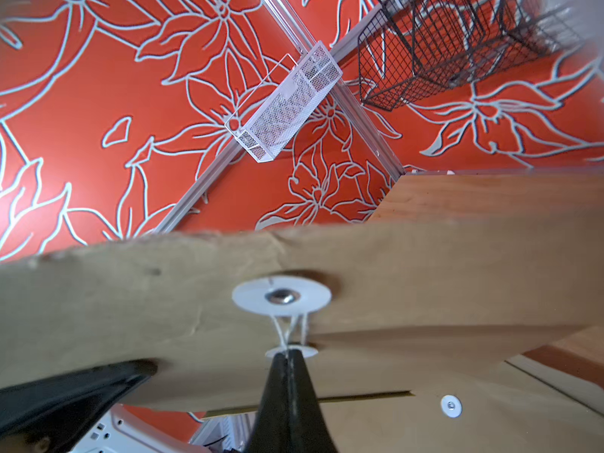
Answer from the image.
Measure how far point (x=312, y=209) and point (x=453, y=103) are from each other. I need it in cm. About 41.3 centimetres.
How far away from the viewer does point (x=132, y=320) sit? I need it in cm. About 7.9 centimetres.
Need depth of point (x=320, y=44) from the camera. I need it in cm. About 54.2 centimetres.
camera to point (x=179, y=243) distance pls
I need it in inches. About 2.4 inches.
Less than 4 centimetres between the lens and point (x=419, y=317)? No.
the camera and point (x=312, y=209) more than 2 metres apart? No.
